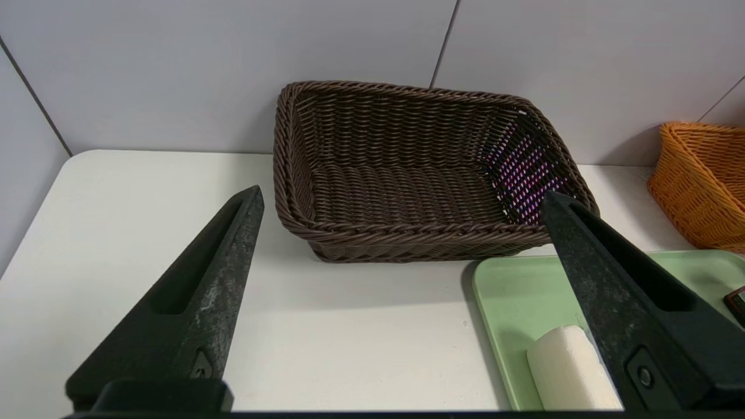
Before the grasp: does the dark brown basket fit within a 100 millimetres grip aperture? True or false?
false
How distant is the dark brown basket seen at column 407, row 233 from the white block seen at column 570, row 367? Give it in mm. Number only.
166
